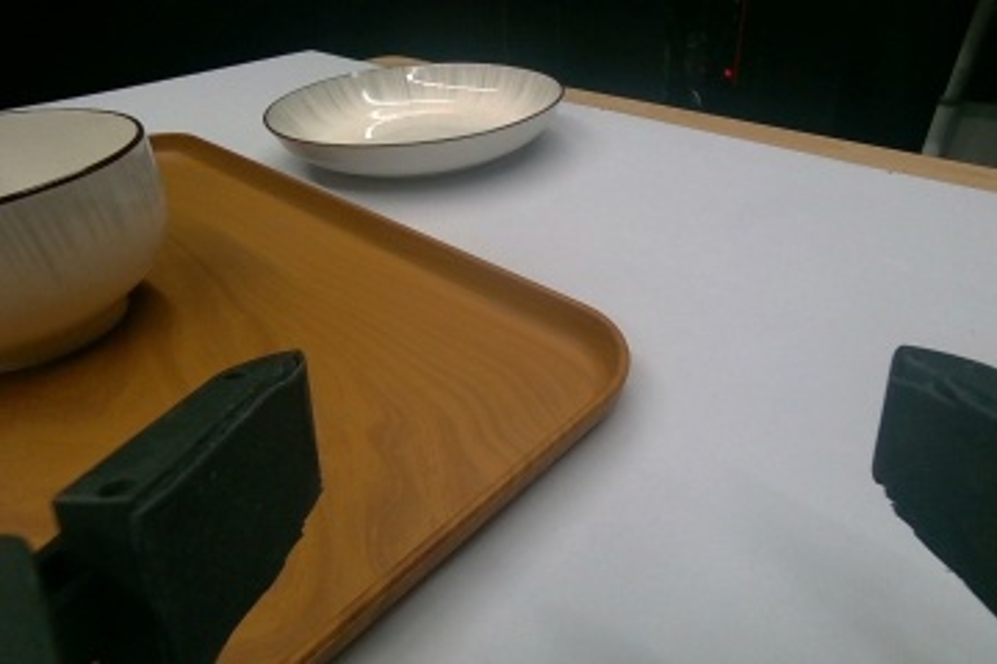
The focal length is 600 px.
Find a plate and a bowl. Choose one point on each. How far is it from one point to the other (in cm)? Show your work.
Plate: pixel (414, 103), depth ≈ 42.5 cm
Bowl: pixel (42, 233), depth ≈ 17.3 cm
Difference in the image plane ≈ 14.5 cm
Depth difference = 42.5 − 17.3 = 25.2 cm
Distance = √(difference in the image plane² + depth difference²) = √(14.5² + 25.2²) = 29.1 cm
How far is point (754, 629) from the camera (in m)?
0.13
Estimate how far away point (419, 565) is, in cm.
13.2
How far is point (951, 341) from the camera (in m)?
0.21
